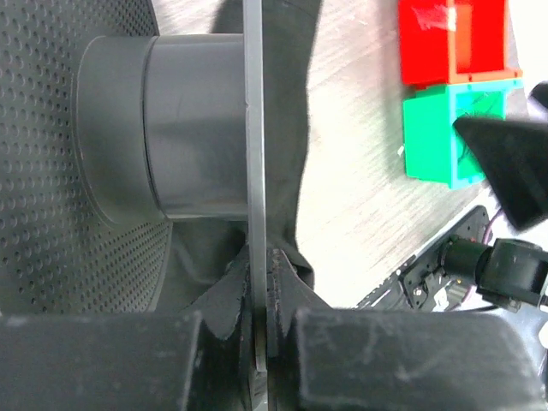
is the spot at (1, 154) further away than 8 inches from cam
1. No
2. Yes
1
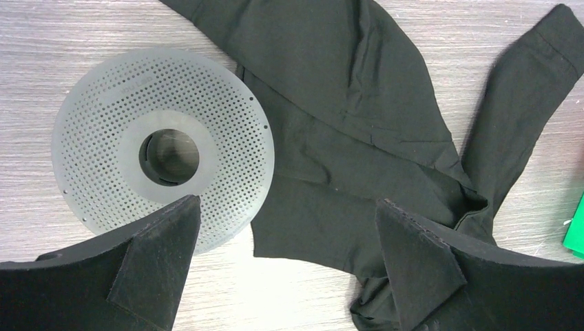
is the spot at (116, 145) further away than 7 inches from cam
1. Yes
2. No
1
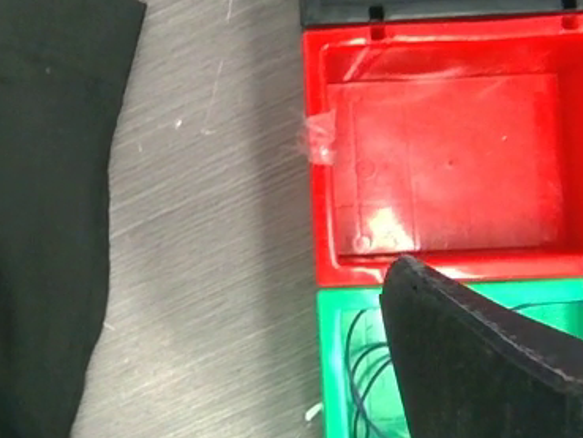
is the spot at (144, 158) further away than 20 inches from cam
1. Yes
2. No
2
